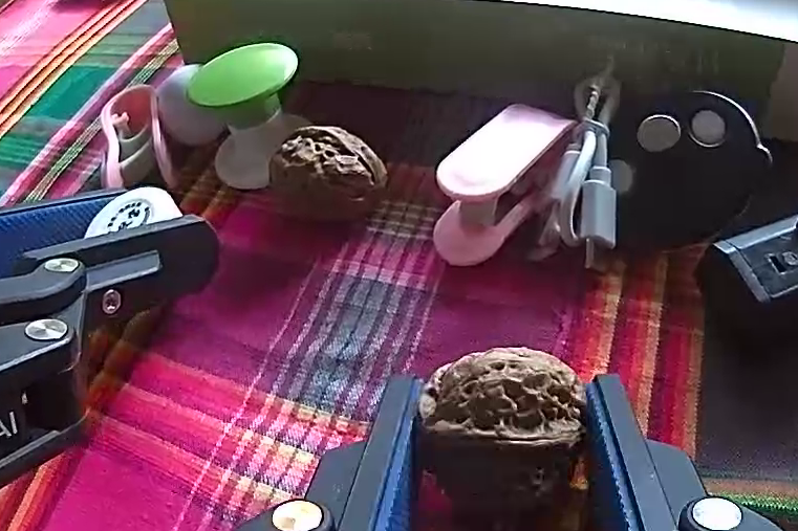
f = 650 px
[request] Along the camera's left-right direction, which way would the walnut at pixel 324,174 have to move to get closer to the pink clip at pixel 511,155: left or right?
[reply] right
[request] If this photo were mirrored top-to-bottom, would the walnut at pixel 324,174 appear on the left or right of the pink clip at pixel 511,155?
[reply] left
